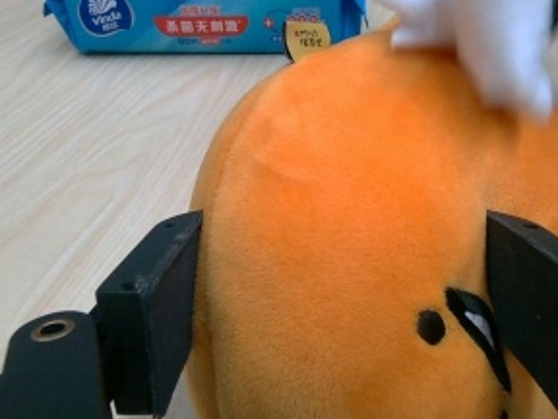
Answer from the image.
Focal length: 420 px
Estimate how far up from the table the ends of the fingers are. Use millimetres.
I'd estimate 65 mm.
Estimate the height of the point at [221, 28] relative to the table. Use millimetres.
It's 22 mm up.
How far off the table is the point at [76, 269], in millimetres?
It's 0 mm up.
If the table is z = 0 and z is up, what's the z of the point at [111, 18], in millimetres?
It's 29 mm up.
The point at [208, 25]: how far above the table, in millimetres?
It's 25 mm up.
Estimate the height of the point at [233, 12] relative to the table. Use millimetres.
Its height is 33 mm.
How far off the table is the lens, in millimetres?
The camera is at 156 mm.
